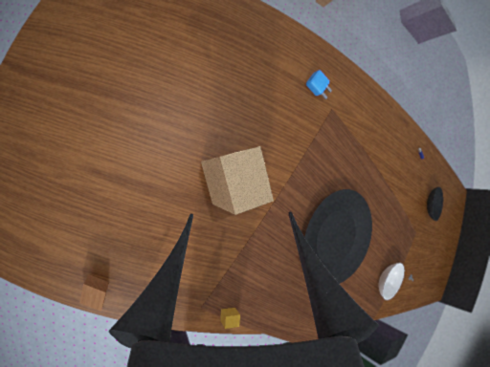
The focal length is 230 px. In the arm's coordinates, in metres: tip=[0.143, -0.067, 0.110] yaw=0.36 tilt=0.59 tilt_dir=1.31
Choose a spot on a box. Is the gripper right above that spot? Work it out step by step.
Box: pixel (238, 181)
Going straight down, the gripper lands at: (199, 196)
Gap right in the picture ≈ 0.023 m
Gap up in the picture ≈ 0.024 m
Picture right, in the arm's axes = (cos(yaw), sin(yaw)) = (cos(0.36), sin(0.36)) = (0.936, 0.352)
Picture up, in the arm's axes = (-sin(yaw), cos(yaw)) = (-0.352, 0.936)
Move = gap right × picture right + gap up × picture up = 0.023 × (0.936, 0.352) + 0.024 × (-0.352, 0.936) = (0.013, 0.031) m
Target = tip + move = (0.143, -0.067) + (0.013, 0.031) = (0.156, -0.036) m
Distance to move = √(0.013² + 0.031²) = 0.034 m
Lined up (within 0.02 m)? 0.034 ≥ 0.02, so no
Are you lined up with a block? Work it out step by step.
Block: pixel (230, 317)
Going straight down, the gripper lands at: (199, 196)
Gap right in the picture ≈ 0.031 m
Gap up in the picture ≈ -0.195 m
Picture right, in the arm's axes = (cos(yaw), sin(yaw)) = (cos(0.36), sin(0.36)) = (0.936, 0.352)
Picture up, in the arm's axes = (-sin(yaw), cos(yaw)) = (-0.352, 0.936)
Move = gap right × picture right + gap up × picture up = 0.031 × (0.936, 0.352) + (-0.195) × (-0.352, 0.936) = (0.098, -0.172) m
Target = tip + move = (0.143, -0.067) + (0.098, -0.172) = (0.241, -0.239) m
Distance to move = √(0.098² + (-0.172)²) = 0.198 m
Lined up (within 0.02 m)? 0.198 ≥ 0.02, so no
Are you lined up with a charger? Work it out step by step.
Charger: pixel (319, 84)
Going straight down, the gripper lands at: (199, 196)
Gap right in the picture ≈ 0.211 m
Gap up in the picture ≈ 0.195 m
Picture right, in the arm's axes = (cos(yaw), sin(yaw)) = (cos(0.36), sin(0.36)) = (0.936, 0.352)
Picture up, in the arm's axes = (-sin(yaw), cos(yaw)) = (-0.352, 0.936)
Move = gap right × picture right + gap up × picture up = 0.211 × (0.936, 0.352) + 0.195 × (-0.352, 0.936) = (0.129, 0.257) m
Target = tip + move = (0.143, -0.067) + (0.129, 0.257) = (0.272, 0.190) m
Distance to move = √(0.129² + 0.257²) = 0.288 m
Lined up (within 0.02 m)? 0.288 ≥ 0.02, so no
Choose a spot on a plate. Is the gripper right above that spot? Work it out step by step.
Plate: pixel (341, 232)
Going straight down, the gripper lands at: (199, 196)
Gap right in the picture ≈ 0.280 m
Gap up in the picture ≈ -0.089 m
Picture right, in the arm's axes = (cos(yaw), sin(yaw)) = (cos(0.36), sin(0.36)) = (0.936, 0.352)
Picture up, in the arm's axes = (-sin(yaw), cos(yaw)) = (-0.352, 0.936)
Move = gap right × picture right + gap up × picture up = 0.280 × (0.936, 0.352) + (-0.089) × (-0.352, 0.936) = (0.293, 0.015) m
Target = tip + move = (0.143, -0.067) + (0.293, 0.015) = (0.436, -0.052) m
Distance to move = √(0.293² + 0.015²) = 0.293 m
Lined up (within 0.02 m)? 0.293 ≥ 0.02, so no
